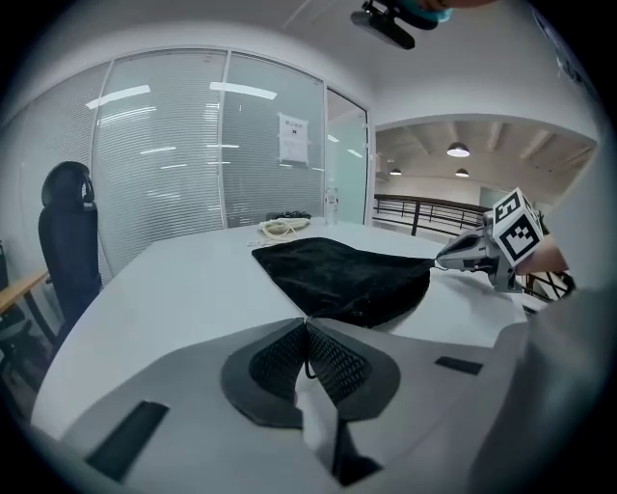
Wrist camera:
the spot at pixel x=310, y=258 vs the spot at pixel x=379, y=252 farther: the spot at pixel x=379, y=252
the spot at pixel x=228, y=196 depth value: 41.7 inches
measured depth of the spot at pixel x=212, y=220: 40.7 inches
camera depth of the spot at pixel x=424, y=159: 118.6 inches
closer to viewer the spot at pixel x=189, y=188 vs the spot at pixel x=231, y=183: the spot at pixel x=189, y=188
distance the spot at pixel x=189, y=188 to the spot at pixel x=379, y=252: 49.6 inches
